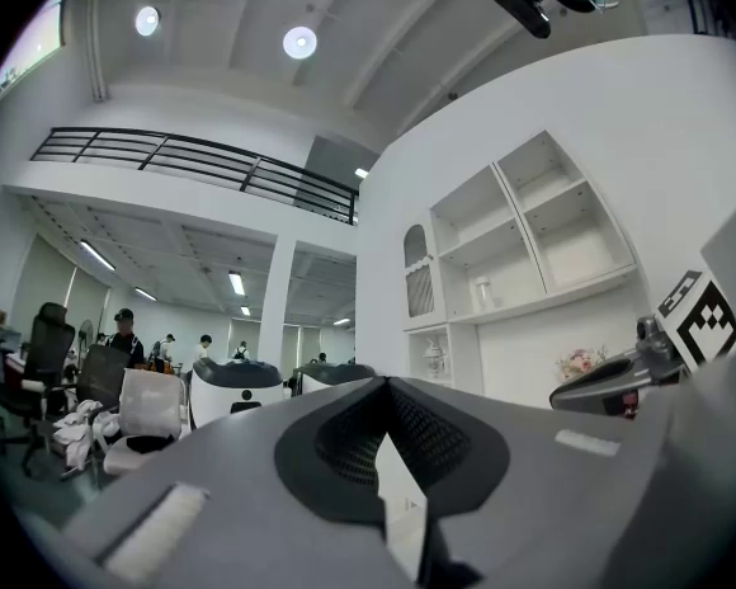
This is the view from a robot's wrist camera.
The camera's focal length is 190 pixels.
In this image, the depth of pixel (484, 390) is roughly 0.77 m.
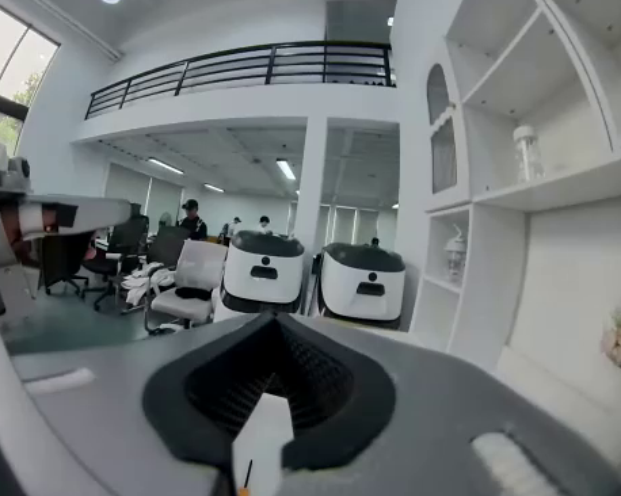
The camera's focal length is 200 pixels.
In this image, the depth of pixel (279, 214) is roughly 5.05 m.
